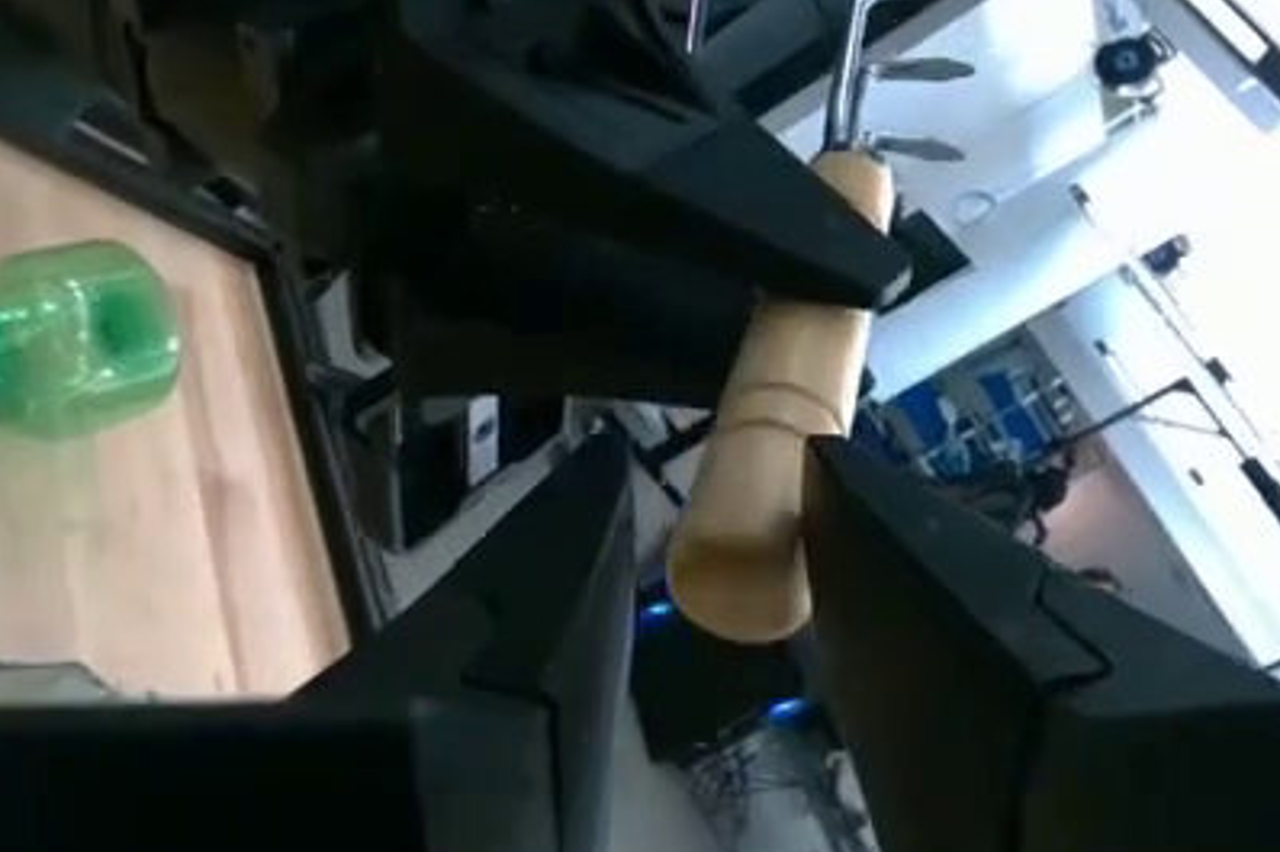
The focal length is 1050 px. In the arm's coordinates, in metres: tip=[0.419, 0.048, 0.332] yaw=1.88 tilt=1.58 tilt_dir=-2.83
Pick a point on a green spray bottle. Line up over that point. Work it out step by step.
Green spray bottle: at (8, 345)
Spot straight below the gripper: (676, 511)
Offset right in the picture ≈ -0.079 m
Offset up in the picture ≈ 0.310 m
Picture right, in the arm's axes = (cos(yaw), sin(yaw)) = (cos(1.88), sin(1.88)) = (-0.304, 0.953)
Picture up, in the arm's axes = (-sin(yaw), cos(yaw)) = (-0.953, -0.304)
Move = offset right × picture right + offset up × picture up = -0.079 × (-0.304, 0.953) + 0.310 × (-0.953, -0.304) = (-0.271, -0.170) m
New position = tip + move = (0.419, 0.048) + (-0.271, -0.170) = (0.148, -0.122) m
Length of the move = √((-0.271)² + (-0.170)²) = 0.320 m
Lined up before the move (within 0.02 m)? 0.320 ≥ 0.02, so no
